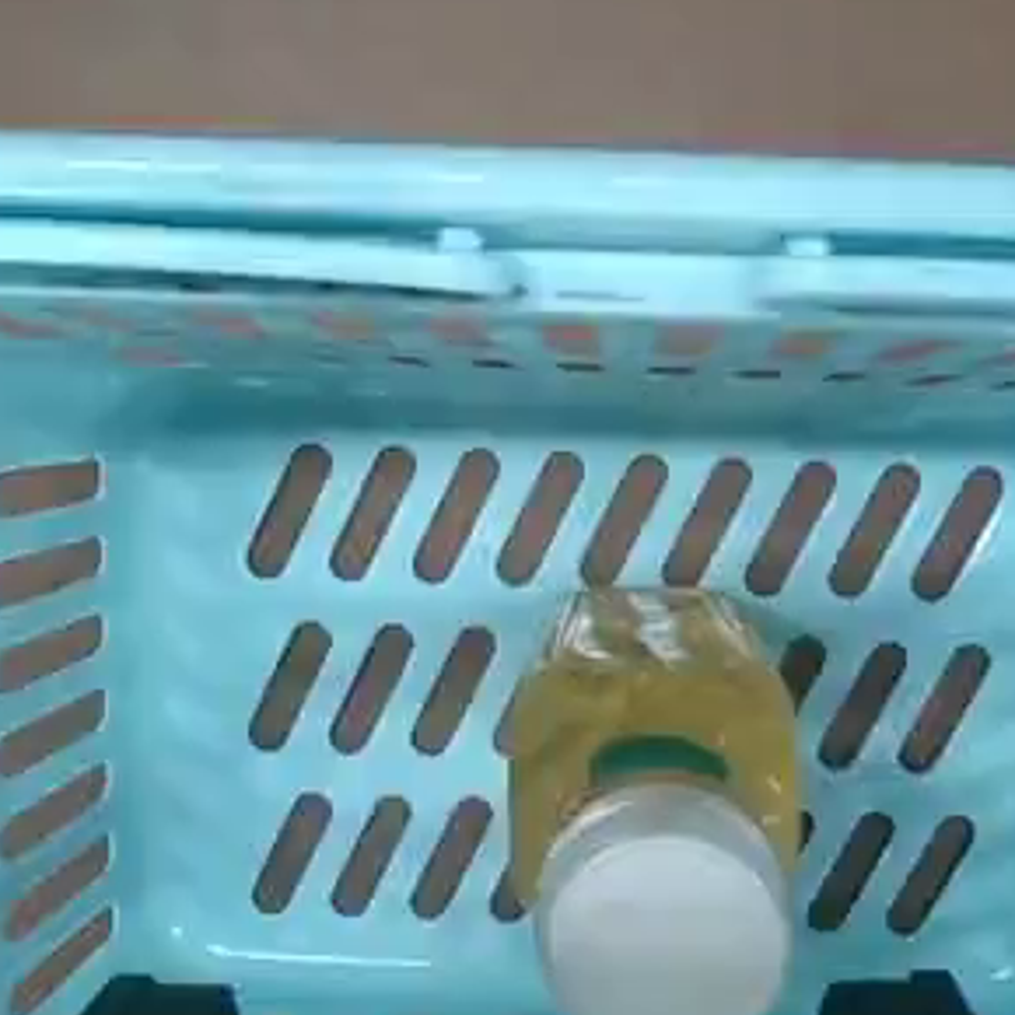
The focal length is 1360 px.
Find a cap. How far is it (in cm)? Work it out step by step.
Position in the image: (663, 904)
Endpoints: (537, 924), (789, 924)
Size in the image = 789 - 537 = 252 px
Real size ≈ 3.9 cm
Depth = focal length · real size / size in the image = 1360 · 3.9 / 252 = 21.0 cm
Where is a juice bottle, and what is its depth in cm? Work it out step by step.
Position in the image: (656, 736)
Endpoints: (512, 824), (796, 824)
Size in the image = 796 - 512 = 284 px
Real size ≈ 5.4 cm
Depth = focal length · real size / size in the image = 1360 · 5.4 / 284 = 25.9 cm
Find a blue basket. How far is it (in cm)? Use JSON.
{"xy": [40, 544], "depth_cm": 30.9}
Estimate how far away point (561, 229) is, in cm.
17.5
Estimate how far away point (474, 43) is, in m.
0.338
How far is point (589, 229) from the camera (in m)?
0.174
